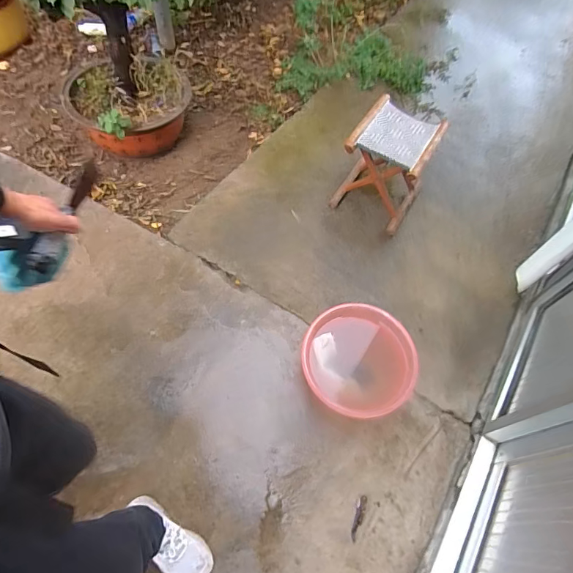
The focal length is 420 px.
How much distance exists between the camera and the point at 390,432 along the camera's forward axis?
119.9cm

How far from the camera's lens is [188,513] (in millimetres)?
1073

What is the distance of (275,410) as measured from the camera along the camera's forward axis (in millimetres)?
1198

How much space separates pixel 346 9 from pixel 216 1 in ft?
2.319

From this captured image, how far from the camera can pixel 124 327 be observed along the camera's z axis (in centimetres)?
129.3

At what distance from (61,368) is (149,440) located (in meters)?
0.334

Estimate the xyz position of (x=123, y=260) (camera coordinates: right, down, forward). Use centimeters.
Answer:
(-54.4, -8.7, 139.0)

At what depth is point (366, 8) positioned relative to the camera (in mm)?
2255

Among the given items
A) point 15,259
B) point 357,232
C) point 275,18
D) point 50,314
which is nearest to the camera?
point 15,259

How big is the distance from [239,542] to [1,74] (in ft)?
6.900

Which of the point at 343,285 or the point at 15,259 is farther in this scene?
the point at 343,285

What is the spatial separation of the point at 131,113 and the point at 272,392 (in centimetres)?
112.7

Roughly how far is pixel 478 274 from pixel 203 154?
118.0 centimetres

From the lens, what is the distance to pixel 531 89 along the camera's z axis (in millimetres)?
1954

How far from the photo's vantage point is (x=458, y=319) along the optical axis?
139.9 centimetres

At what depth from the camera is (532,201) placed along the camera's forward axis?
1660 millimetres

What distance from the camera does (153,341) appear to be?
1.283m

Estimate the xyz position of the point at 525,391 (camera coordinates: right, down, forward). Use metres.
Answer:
(0.652, 0.287, 1.135)

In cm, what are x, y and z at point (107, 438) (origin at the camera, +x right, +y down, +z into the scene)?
(-49.0, 41.6, 114.0)

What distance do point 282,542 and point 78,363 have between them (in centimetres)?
75.3

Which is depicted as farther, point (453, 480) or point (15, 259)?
point (453, 480)

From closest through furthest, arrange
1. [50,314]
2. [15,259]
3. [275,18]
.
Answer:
1. [15,259]
2. [50,314]
3. [275,18]
